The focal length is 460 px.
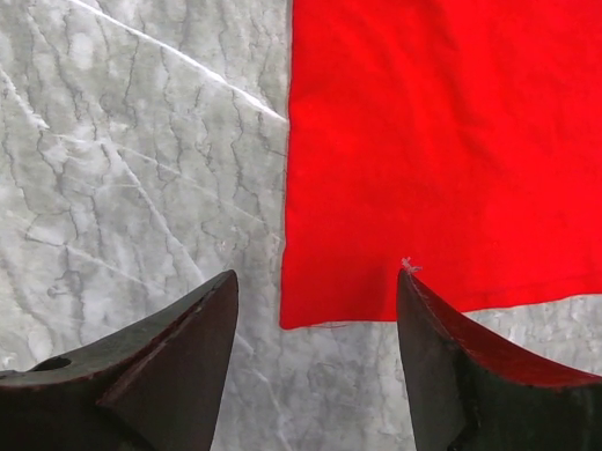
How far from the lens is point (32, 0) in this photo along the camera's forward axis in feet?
0.442

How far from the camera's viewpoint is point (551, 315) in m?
0.189

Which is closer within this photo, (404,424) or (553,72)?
(553,72)

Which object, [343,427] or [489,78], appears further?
[343,427]

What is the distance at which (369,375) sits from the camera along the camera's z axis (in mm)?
189

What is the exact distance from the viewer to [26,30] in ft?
0.449

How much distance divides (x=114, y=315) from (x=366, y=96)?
11.8 centimetres

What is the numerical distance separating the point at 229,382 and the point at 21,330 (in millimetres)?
77

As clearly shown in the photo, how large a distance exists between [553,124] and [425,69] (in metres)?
0.054

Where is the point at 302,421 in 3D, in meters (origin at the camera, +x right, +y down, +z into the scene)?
(0.001, 0.083, 0.194)

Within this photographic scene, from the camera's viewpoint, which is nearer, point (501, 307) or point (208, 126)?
point (208, 126)

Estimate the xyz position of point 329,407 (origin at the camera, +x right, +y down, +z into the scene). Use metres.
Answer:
(0.012, 0.077, 0.192)

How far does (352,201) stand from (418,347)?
0.067m

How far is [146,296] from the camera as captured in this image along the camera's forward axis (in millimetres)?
168

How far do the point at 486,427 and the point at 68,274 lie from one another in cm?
14.7

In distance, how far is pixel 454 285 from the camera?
177 millimetres

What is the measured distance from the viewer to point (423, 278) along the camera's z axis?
17.4cm

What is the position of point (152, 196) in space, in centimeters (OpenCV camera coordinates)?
(-5.0, -1.0, 15.6)

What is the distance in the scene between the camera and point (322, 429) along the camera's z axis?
196mm

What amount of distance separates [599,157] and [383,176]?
3.34 inches

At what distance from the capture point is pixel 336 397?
191mm
